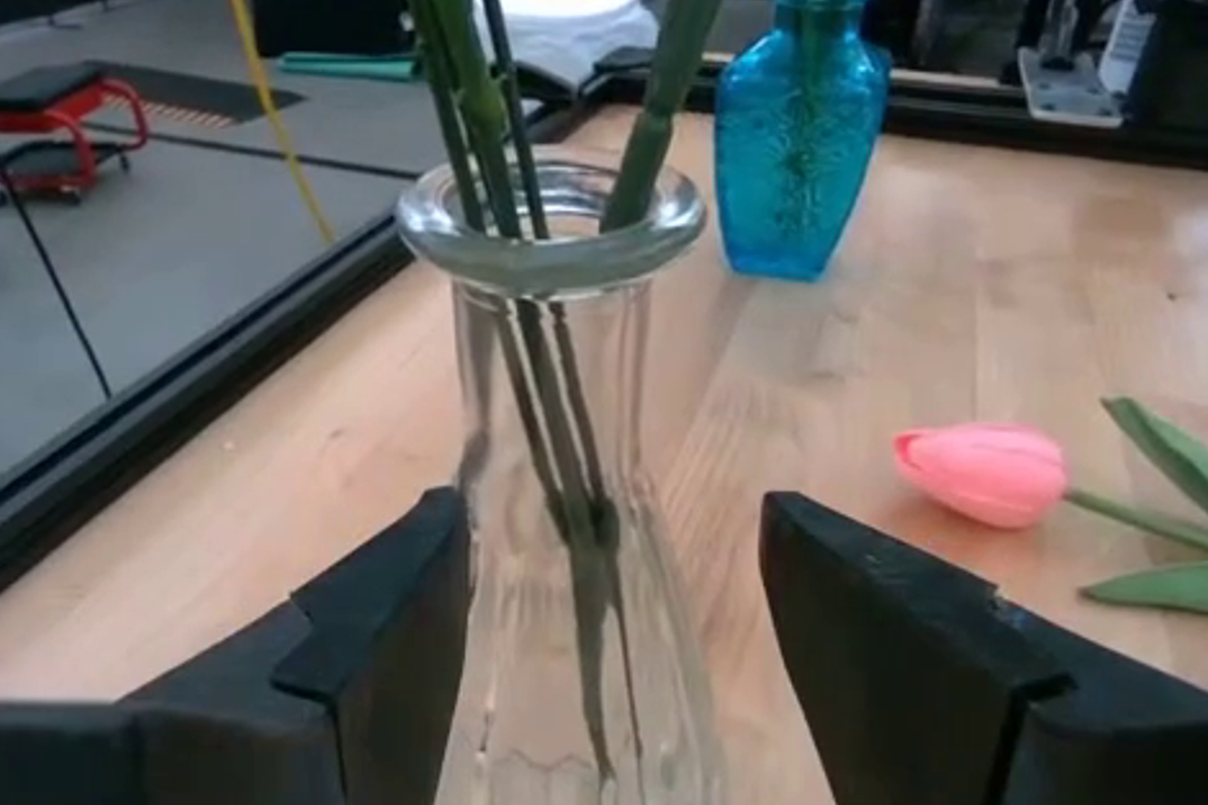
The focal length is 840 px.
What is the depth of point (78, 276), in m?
2.226
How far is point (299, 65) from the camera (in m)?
4.006
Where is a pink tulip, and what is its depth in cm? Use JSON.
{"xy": [985, 466], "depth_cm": 23.9}
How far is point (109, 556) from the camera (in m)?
0.245
